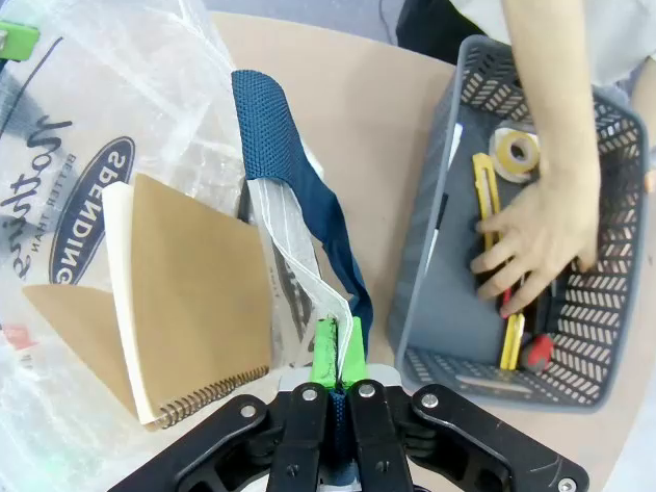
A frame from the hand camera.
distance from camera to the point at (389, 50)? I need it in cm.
Around 41.1 cm.

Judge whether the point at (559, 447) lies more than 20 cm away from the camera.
Yes

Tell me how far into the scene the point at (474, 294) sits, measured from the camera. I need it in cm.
39.8 cm, roughly.

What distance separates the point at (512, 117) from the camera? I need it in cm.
It's 39.2 cm away.

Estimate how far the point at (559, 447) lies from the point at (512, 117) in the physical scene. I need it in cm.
Roughly 43.7 cm.

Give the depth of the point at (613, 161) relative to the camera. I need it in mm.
Approximately 341 mm.

